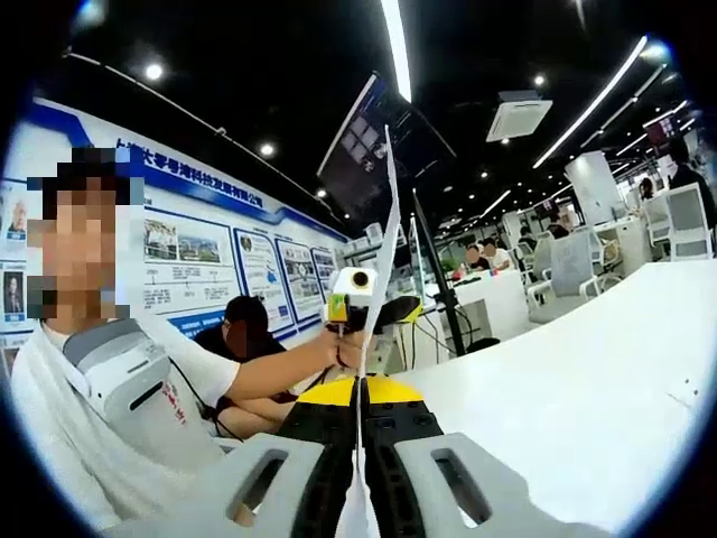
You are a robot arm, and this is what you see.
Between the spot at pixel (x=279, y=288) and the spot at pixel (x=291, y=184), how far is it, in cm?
179.2 cm
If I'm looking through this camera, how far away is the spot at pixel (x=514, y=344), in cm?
45.4 cm
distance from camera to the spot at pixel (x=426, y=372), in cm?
50.9 cm
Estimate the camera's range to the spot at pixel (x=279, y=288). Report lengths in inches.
100.7 in
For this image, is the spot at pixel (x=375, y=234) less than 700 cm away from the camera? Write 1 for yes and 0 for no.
1
